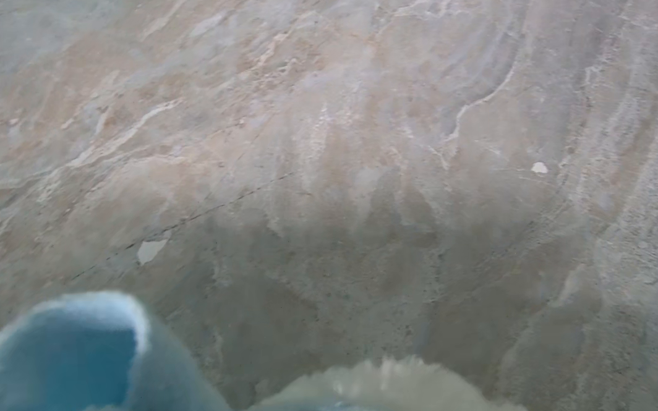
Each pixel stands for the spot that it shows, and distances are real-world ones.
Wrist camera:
Next, the distance between the spot at pixel column 276, row 329 and the spot at pixel column 355, row 300.
Approx. 47 millimeters
Which one's nearer, the spot at pixel column 88, row 80 or the spot at pixel column 276, row 329?
The spot at pixel column 276, row 329
For this image, determine the depth of the spot at pixel column 55, row 12.
Approx. 438 millimeters
Does the spot at pixel column 355, row 300 lie beyond 100 millimeters of the camera? Return a boolean.
True
Distance from the spot at pixel column 232, row 76 to the spot at pixel column 55, row 12?
Approx. 219 millimeters
Camera-to-spot at pixel column 404, row 80 range?
Approx. 282 millimeters
Tell me the distance between the camera and the spot at pixel column 245, row 190.
Approx. 286 millimeters
